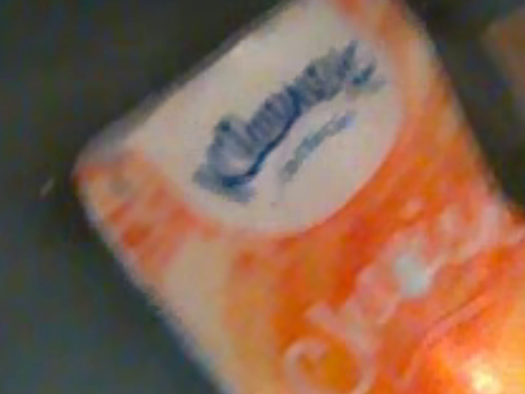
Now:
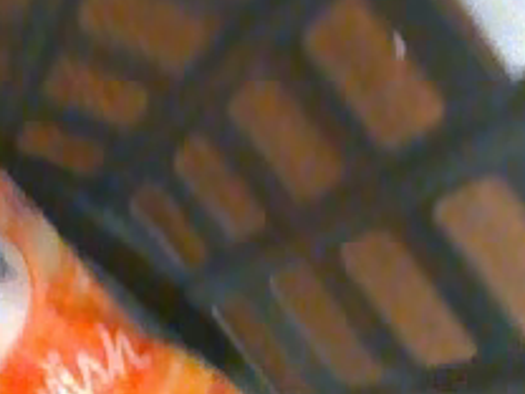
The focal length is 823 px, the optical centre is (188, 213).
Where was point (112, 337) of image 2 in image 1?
[488, 196]
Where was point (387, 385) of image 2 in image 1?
out of view
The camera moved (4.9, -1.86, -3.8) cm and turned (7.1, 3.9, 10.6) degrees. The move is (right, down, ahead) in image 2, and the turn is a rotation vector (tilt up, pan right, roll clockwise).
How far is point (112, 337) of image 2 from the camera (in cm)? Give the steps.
Match in image 1: (488, 196)
Lens distortion: small
With the camera's turn undone = (488, 196) rotated by (-7.1, -3.9, -10.6) degrees = (428, 248)
Shift in x = 428 - 112 = 316 px
Pixels from centre = 428 - 188 = 240 px
Depth = (focal length * move right - pixels from centre * move ahead) / shift = (823 * 4.9 - 240 * (-3.8)) / 316 = (4032.7 - (-912)) / 316 = 4944.7 / 316 = 15.6 cm
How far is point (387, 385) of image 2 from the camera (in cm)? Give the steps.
Match in image 1: out of view, so can't triangulate
Depth by eye ~ 14.8 cm
